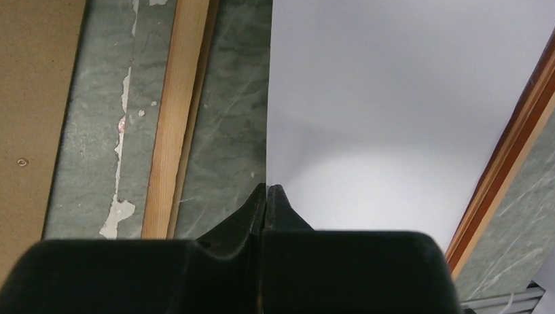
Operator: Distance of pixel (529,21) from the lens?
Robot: Roughly 23.9 cm.
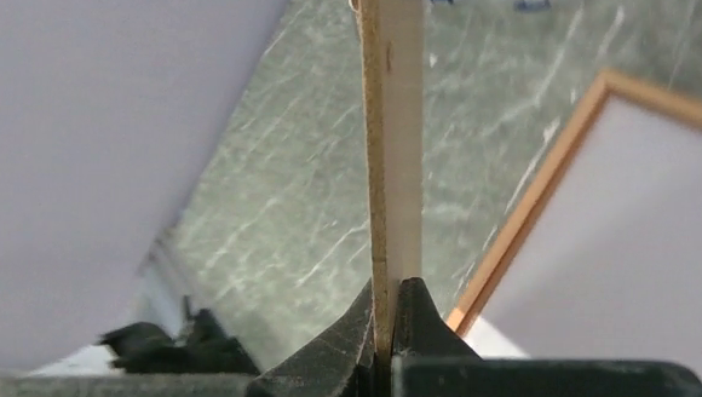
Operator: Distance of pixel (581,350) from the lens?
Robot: Roughly 40.7 cm.
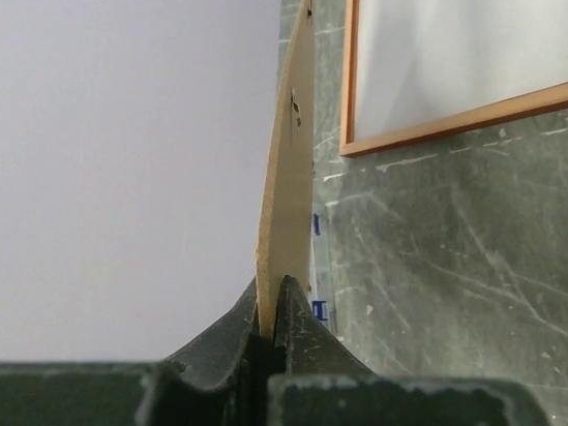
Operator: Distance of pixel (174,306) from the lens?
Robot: Roughly 70.6 cm.
